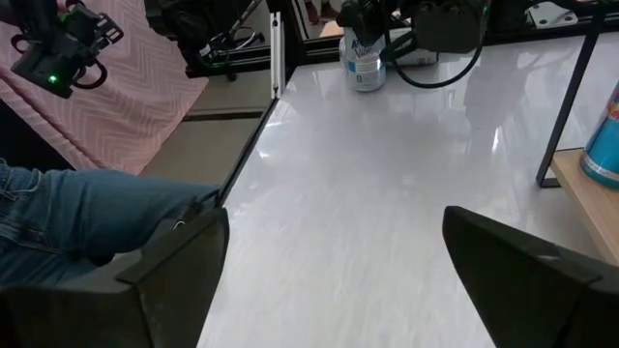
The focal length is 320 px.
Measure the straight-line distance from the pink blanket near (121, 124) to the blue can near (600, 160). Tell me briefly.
About 214.2 cm apart.

